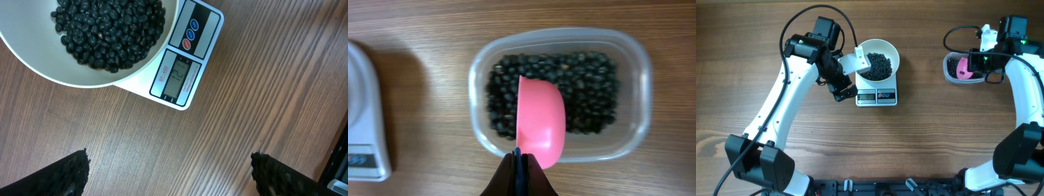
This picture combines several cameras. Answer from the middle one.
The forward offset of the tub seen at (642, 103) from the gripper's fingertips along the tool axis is 64 mm.
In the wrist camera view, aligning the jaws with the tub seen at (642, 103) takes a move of 105 mm right and 4 mm up.
